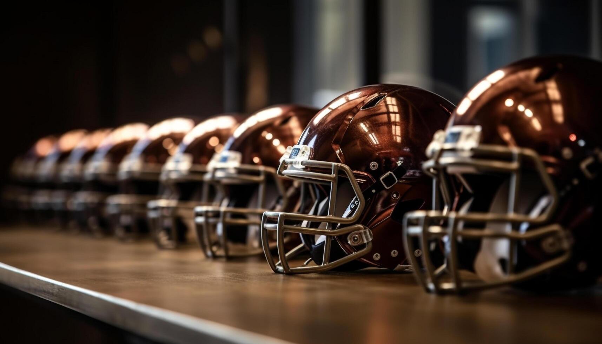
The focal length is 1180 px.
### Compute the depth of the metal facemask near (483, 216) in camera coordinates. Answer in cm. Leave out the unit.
130.5

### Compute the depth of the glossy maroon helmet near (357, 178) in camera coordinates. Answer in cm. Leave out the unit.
157.7

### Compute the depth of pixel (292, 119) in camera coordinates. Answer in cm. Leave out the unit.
184.4

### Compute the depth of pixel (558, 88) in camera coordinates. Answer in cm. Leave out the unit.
138.3

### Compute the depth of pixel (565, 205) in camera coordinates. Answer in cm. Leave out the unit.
134.3

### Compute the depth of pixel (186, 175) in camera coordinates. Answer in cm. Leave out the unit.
206.9

